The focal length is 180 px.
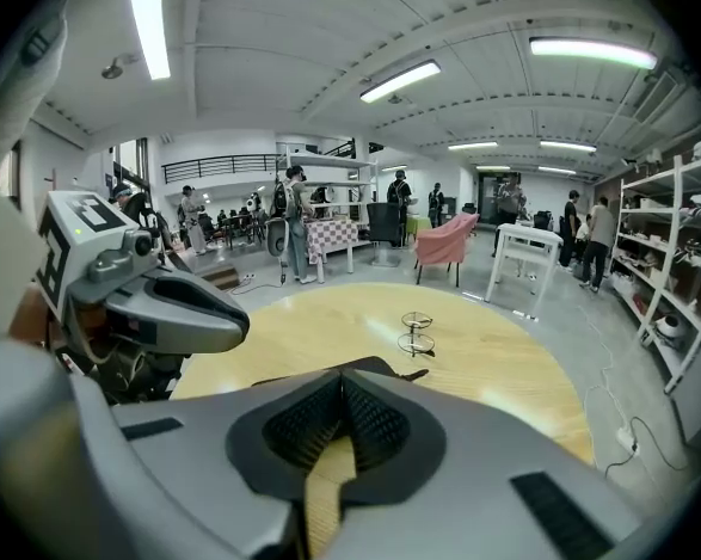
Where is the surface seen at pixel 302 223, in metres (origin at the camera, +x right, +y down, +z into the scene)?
(-0.590, -0.698, 2.155)

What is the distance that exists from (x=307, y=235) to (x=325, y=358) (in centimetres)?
203.9

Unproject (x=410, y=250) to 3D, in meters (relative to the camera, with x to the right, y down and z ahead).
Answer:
(1.265, -0.635, 3.727)

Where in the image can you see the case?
(366, 365)

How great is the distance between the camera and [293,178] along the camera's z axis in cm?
210.9

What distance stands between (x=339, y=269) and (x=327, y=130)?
299.0cm

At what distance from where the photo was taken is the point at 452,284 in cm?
212.0

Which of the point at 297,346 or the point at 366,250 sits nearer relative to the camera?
the point at 297,346

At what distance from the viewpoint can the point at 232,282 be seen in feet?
7.951

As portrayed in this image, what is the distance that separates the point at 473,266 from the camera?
8.787 feet

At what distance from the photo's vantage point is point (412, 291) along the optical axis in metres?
0.430

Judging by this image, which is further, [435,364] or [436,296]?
[436,296]

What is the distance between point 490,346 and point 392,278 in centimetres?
216.9

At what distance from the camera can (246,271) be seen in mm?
2993

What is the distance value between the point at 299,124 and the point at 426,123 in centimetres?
279.5

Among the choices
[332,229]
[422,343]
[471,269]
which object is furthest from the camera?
[471,269]

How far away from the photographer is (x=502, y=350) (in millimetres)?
227

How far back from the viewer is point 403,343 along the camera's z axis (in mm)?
273
